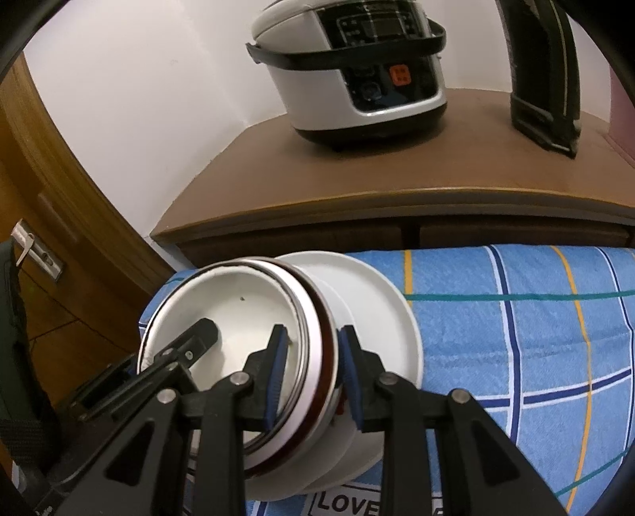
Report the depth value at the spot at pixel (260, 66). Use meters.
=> Approx. 0.401 m.
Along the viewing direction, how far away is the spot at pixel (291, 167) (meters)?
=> Approx. 0.278 m.
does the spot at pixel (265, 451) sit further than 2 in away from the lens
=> Yes.
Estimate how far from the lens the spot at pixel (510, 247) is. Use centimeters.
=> Approx. 16.1 cm.
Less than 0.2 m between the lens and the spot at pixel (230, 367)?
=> Yes.
